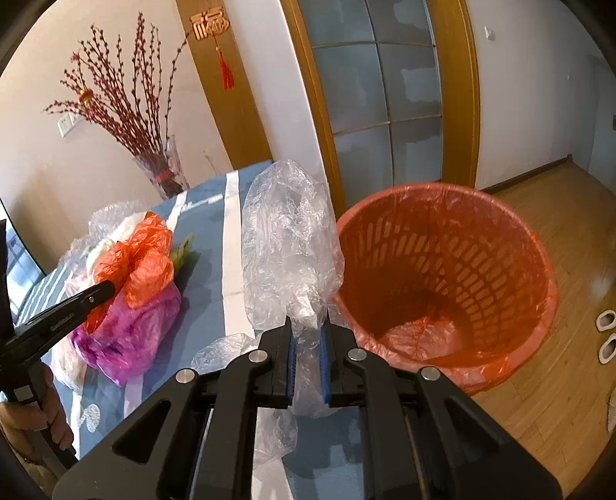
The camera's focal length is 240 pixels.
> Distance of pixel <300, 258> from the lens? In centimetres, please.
about 12.1 centimetres
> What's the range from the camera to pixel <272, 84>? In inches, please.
about 28.0 inches
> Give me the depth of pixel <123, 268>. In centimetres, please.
about 18.8 centimetres
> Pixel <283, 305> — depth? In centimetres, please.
about 11.3 centimetres
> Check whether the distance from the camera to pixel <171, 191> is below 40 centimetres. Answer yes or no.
no
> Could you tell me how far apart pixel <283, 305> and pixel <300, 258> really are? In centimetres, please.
about 2.6 centimetres
